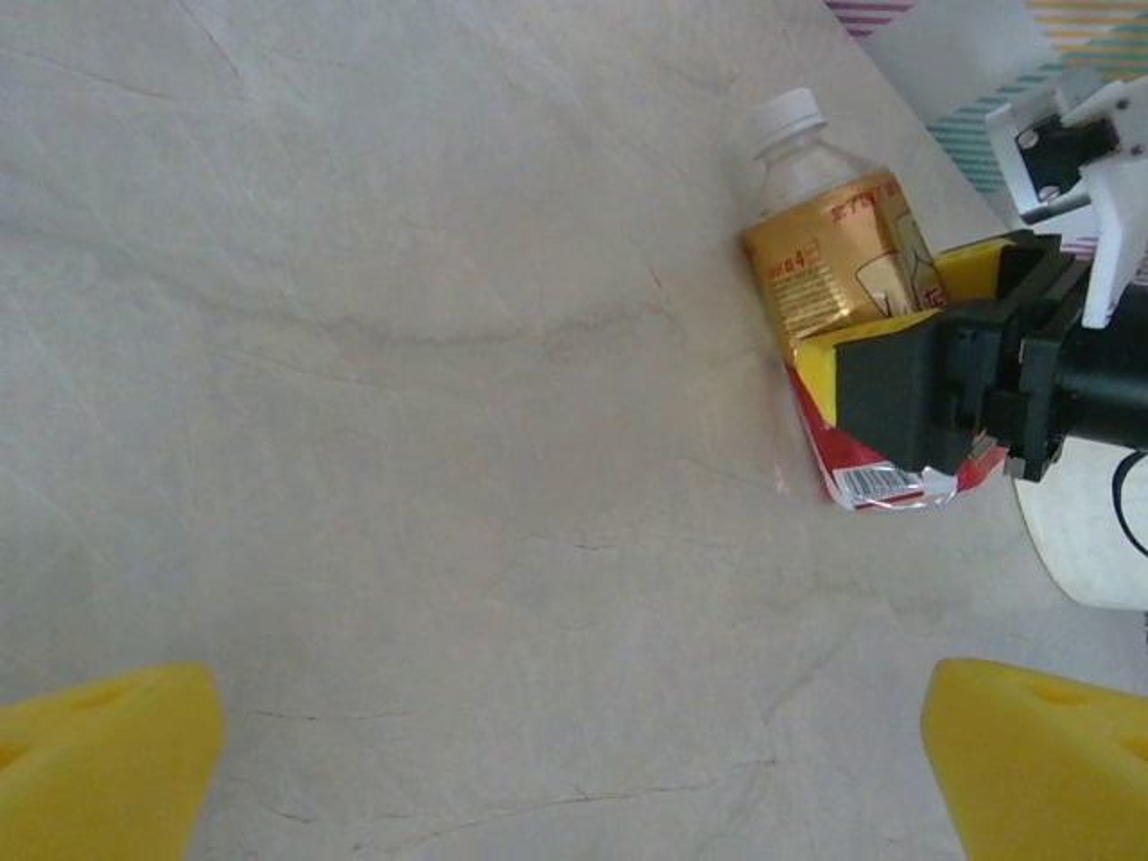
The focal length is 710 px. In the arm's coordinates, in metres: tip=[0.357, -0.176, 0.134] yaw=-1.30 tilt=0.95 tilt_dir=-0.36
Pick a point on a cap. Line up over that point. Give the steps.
Cap: at (786, 115)
Going straight down, the gripper lands at: (283, 663)
Error right in the image ≈ 0.168 m
Error up in the image ≈ 0.215 m
Image right, in the arm's axes = (cos(yaw), sin(yaw)) = (cos(-1.30), sin(-1.30)) = (0.267, -0.964)
Image up, in the arm's axes = (-sin(yaw), cos(yaw)) = (0.964, 0.267)
Move = error right · image right + error up · image up = 0.168 · (0.267, -0.964) + 0.215 · (0.964, 0.267) = (0.252, -0.105) m
Goal = tip + move = (0.357, -0.176) + (0.252, -0.105) = (0.609, -0.281) m
Length of the move = √(0.252² + (-0.105)²) = 0.273 m
Lined up to begin with (within 0.02 m)? 0.273 ≥ 0.02, so no
